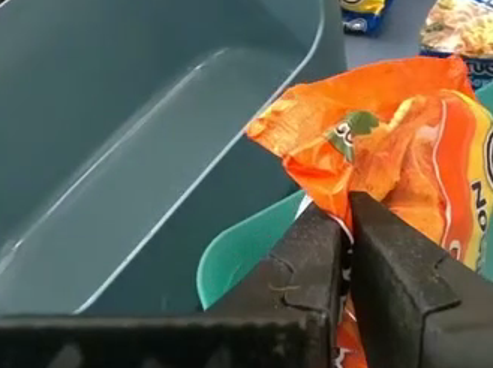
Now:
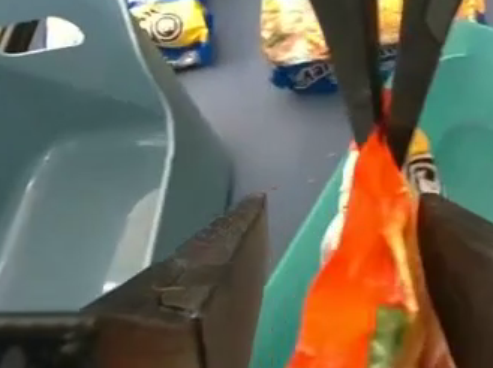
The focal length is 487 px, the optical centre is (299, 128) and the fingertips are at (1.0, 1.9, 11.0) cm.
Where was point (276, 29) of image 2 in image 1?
[440, 20]
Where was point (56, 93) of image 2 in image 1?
[247, 7]
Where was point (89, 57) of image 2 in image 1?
out of view
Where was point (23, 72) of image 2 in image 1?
out of view
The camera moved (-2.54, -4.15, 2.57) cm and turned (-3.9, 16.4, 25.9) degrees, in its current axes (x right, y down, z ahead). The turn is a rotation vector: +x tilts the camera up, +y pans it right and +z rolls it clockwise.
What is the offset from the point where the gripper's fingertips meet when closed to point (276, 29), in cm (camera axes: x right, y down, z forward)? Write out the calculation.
Match in image 1: (440, 20)
Lens distortion: small
With the camera's turn undone = (440, 20) rotated by (3.9, -16.4, -25.9) degrees = (235, -31)
Parallax in y = -31 − 29 = -60 px
Pixels from centre = -31 − 128 = -159 px
Depth = (focal length × move down − pixels from centre × move ahead) ÷ parallax = (487 × (-4.15) − (-159) × 2.57) ÷ (-60) = (-2021.05 − (-408.63)) ÷ (-60) = -1612.42 ÷ (-60) = 26.9 cm
Right of the camera = (x − centre x) × depth ÷ focal length = (276 − 299) × 26.9 ÷ 487 = -1.3 cm
Down from the camera = (y − centre y) × depth ÷ focal length = (29 − 128) × 26.9 ÷ 487 = -5.5 cm
From the fingertips = (right, down, depth) − fingertips = (-1.3, -5.5, 26.9) − (1.0, 1.9, 11.0) = (-2.3, -7.4, 15.9) cm
Between the fingers? no
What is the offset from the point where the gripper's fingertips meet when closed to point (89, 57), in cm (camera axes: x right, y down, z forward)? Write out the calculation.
Match in image 1: out of view, so can't triangulate
Estimated depth ≈ 24.4 cm
Right of the camera = (x − centre x) × depth ÷ focal length = (89 − 299) × 24.4 ÷ 487 = -10.5 cm
Down from the camera = (y − centre y) × depth ÷ focal length = (57 − 128) × 24.4 ÷ 487 = -3.6 cm
From the fingertips = (right, down, depth) − fingertips = (-10.5, -3.6, 24.4) − (1.0, 1.9, 11.0) = (-11.5, -5.5, 13.4) cm
Between the fingers? no
